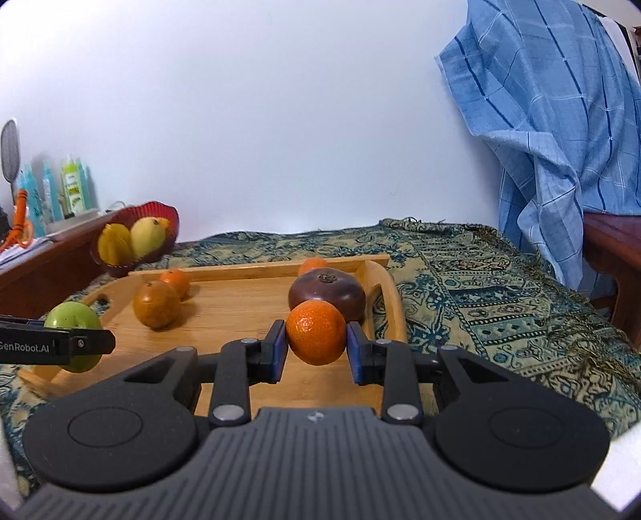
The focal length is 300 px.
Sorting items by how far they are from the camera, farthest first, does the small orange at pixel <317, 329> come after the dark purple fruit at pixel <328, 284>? Yes
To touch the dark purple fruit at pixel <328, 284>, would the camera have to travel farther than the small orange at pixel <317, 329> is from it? Yes
